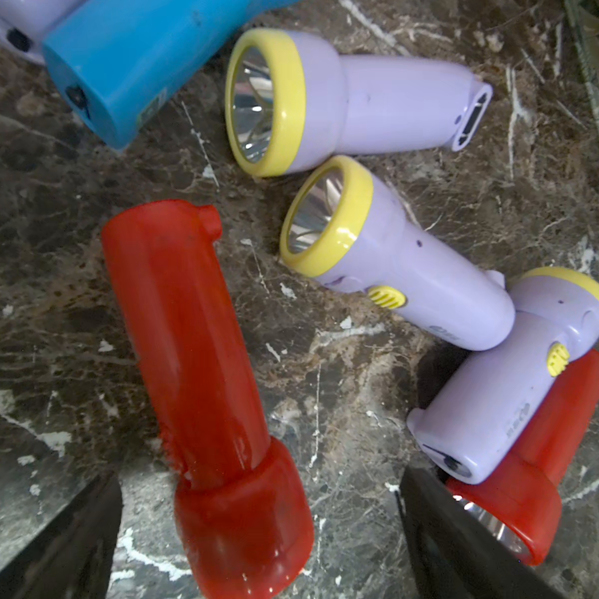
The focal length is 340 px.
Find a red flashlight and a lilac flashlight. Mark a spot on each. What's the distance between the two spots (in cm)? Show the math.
Red flashlight: at (245, 525), depth ≈ 10.3 cm
Lilac flashlight: at (351, 242), depth ≈ 11.8 cm
Difference in the image plane ≈ 9.1 cm
Depth difference = 11.8 - 10.3 = 1.5 cm
Straight-line distance = √(difference in the image plane² + depth difference²) = √(9.1² + 1.5²) = 9.2 cm
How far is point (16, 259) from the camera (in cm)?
11.7
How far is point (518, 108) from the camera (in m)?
0.224
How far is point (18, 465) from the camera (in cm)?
11.6
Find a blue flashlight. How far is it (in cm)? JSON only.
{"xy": [125, 51], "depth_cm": 9.8}
